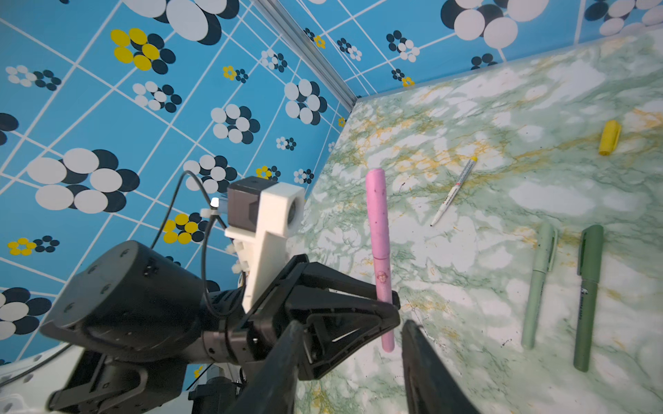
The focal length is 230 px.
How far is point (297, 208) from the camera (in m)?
0.177
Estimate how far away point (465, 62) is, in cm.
50.9
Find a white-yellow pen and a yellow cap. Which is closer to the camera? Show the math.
White-yellow pen: at (473, 160), depth ≈ 38.2 cm
Yellow cap: at (613, 128), depth ≈ 27.7 cm
Comparison: 27.7 < 38.2
Answer: yellow cap
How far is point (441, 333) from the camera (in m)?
0.313
